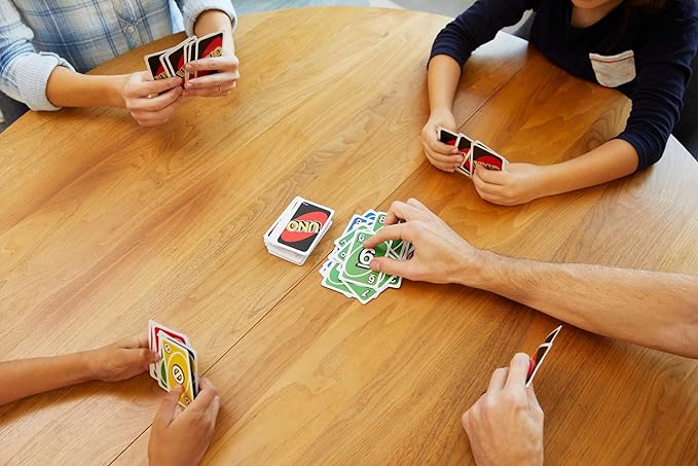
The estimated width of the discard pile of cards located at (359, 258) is 11.3 cm.
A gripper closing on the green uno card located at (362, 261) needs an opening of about 6.5 cm.
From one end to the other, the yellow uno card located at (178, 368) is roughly 7.9 cm.
